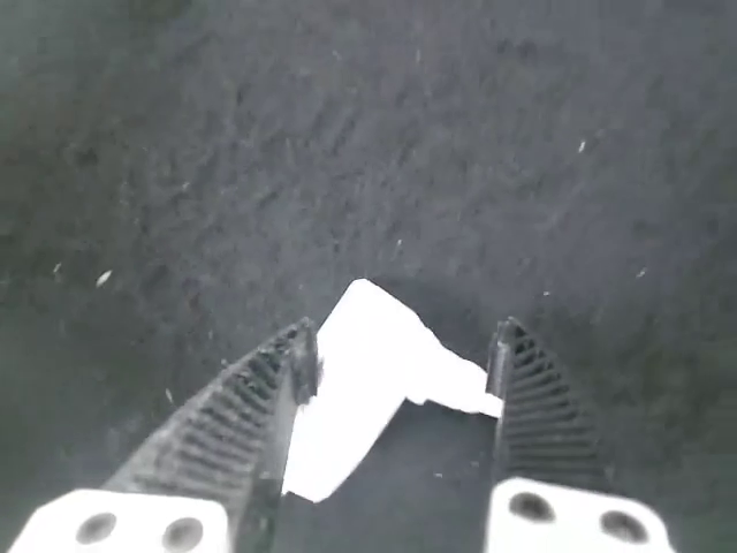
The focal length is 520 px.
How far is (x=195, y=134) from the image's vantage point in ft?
0.46

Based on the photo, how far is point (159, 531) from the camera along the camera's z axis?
0.07 metres

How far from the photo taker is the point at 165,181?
143 millimetres

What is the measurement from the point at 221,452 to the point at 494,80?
0.359ft

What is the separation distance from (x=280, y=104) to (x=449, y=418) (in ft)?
0.32

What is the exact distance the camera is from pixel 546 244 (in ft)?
0.46

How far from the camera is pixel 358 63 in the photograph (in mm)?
137

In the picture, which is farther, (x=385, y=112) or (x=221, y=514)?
(x=385, y=112)

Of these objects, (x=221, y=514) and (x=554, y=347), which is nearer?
(x=221, y=514)

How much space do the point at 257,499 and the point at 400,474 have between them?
0.07m

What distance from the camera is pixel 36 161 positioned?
0.14 m

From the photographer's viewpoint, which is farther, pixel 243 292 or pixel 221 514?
pixel 243 292

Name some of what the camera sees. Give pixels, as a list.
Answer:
- white plug (363, 403)

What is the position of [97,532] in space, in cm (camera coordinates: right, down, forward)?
(-3.7, 3.7, 7.3)

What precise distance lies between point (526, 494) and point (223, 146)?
0.362 ft

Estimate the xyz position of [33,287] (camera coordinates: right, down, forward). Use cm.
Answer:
(-9.3, 0.5, 15.0)

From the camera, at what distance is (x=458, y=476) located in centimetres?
15.0

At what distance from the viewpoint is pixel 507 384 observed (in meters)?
0.10
